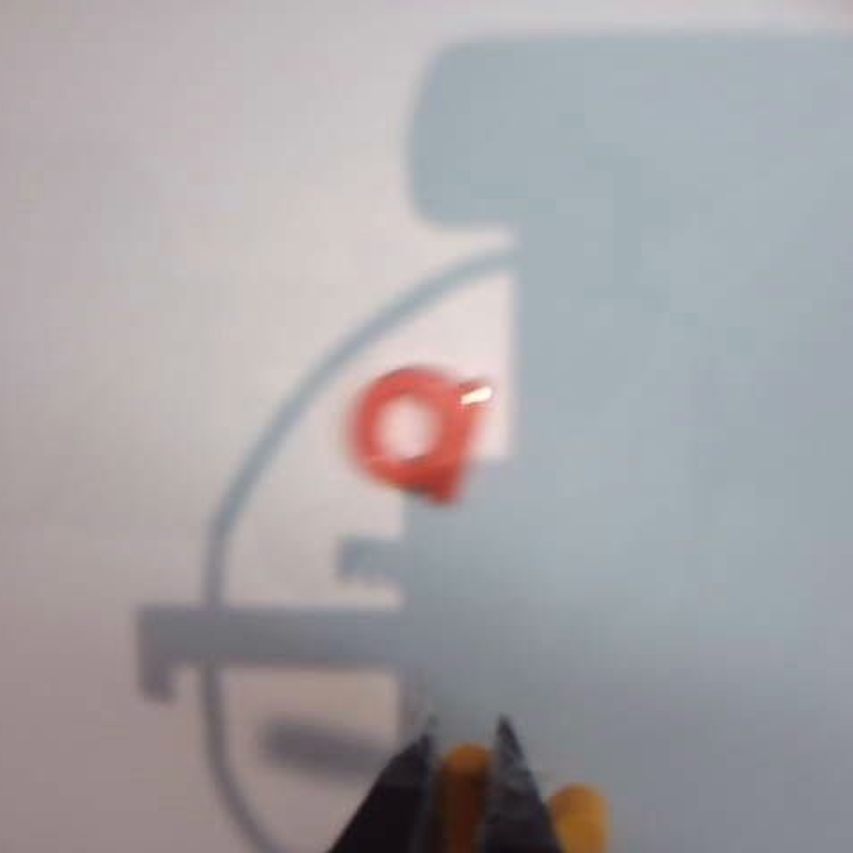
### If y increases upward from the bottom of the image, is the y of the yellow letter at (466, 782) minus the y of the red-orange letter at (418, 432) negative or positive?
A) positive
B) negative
B

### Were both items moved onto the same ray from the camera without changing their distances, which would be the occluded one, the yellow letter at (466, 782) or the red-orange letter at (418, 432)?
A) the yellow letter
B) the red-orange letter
B

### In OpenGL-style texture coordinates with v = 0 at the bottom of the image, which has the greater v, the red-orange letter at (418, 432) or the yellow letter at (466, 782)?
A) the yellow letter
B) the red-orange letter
B

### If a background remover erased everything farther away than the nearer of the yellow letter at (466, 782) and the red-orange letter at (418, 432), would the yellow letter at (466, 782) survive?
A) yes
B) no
A

